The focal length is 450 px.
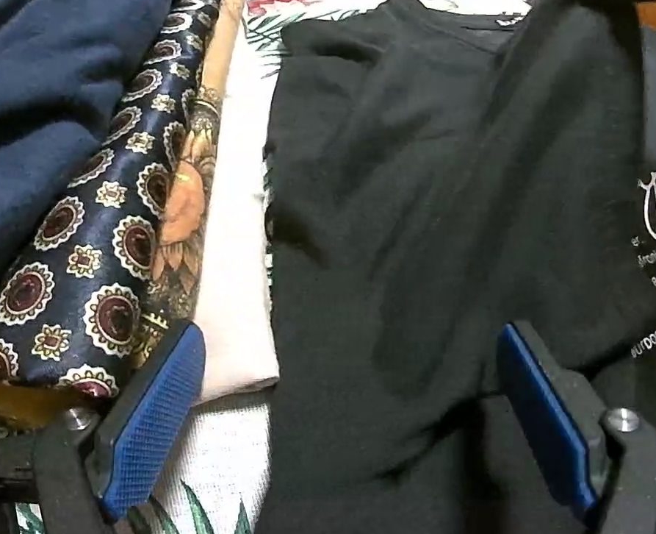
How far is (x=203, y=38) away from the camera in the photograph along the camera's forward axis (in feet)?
0.52

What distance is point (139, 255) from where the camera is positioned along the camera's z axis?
0.10 metres

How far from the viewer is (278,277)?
0.16 m

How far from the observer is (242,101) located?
0.681 ft

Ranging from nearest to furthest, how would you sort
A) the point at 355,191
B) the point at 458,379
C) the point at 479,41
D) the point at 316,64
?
1. the point at 458,379
2. the point at 355,191
3. the point at 316,64
4. the point at 479,41

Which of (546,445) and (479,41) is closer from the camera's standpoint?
(546,445)

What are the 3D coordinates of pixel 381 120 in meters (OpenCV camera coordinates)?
(0.025, -0.068, 0.203)

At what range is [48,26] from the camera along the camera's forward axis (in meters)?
0.11

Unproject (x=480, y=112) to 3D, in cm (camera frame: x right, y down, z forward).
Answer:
(7.8, -7.9, 21.5)

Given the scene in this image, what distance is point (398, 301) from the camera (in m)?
0.15

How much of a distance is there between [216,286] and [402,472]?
7.9cm

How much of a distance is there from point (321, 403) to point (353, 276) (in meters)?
0.05

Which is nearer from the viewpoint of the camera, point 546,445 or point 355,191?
point 546,445

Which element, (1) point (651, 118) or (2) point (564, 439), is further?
(1) point (651, 118)

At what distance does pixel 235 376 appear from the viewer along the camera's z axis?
131 millimetres

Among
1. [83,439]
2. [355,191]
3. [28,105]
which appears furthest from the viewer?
[355,191]

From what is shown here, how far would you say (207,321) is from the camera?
0.14 metres

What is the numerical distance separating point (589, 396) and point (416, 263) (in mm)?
89

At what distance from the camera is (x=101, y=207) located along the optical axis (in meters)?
0.10

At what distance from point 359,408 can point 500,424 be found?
0.04 m

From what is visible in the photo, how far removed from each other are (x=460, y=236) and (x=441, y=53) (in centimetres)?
14.9

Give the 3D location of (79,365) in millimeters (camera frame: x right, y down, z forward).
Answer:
(-51, 22, 83)

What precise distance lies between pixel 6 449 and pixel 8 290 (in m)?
0.04
